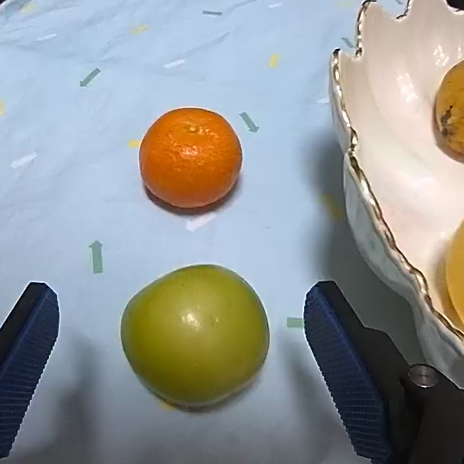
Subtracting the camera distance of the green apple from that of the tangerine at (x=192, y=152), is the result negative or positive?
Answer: positive
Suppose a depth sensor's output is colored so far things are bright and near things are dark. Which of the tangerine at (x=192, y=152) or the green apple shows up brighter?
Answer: the tangerine
